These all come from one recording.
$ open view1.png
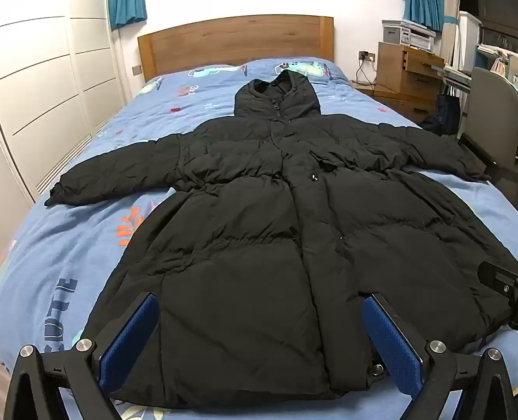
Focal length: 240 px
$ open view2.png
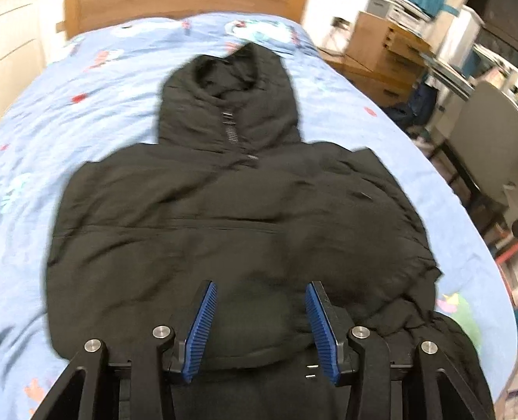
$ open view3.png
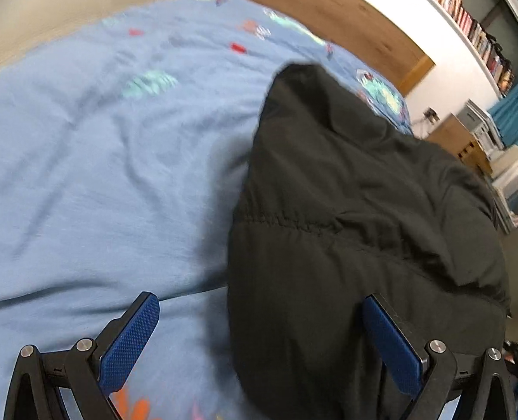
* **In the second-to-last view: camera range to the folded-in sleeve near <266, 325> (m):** 0.16
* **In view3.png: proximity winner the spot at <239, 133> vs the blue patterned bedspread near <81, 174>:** blue patterned bedspread near <81, 174>
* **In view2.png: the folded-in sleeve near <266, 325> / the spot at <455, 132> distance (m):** 1.30
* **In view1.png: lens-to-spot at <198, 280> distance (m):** 0.23
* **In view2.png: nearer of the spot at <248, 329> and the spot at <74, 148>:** spot at <248, 329>
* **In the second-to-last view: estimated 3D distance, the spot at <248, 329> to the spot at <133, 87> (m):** 0.66
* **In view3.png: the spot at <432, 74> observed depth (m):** 1.21
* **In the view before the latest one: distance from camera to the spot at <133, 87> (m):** 0.53
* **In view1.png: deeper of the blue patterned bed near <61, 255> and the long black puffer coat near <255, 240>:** blue patterned bed
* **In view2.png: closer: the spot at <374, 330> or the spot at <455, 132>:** spot at <374, 330>
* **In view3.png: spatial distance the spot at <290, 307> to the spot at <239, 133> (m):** 0.26
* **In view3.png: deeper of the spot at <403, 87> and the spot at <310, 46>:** spot at <403, 87>
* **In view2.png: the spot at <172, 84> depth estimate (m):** 0.38
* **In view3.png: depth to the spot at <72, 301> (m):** 0.12
